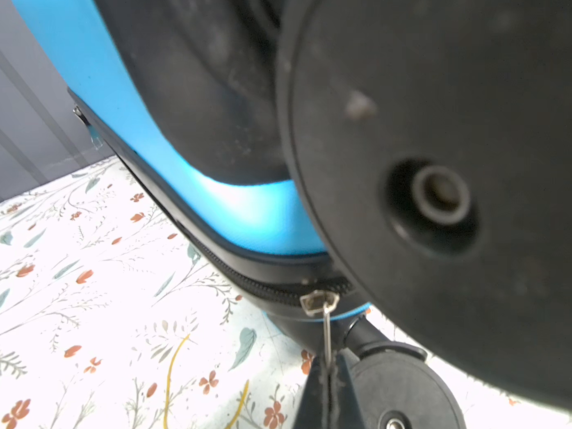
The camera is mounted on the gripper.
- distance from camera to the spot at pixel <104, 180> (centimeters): 41.9
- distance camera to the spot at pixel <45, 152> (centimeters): 47.4
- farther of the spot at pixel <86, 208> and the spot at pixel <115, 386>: spot at pixel <86, 208>
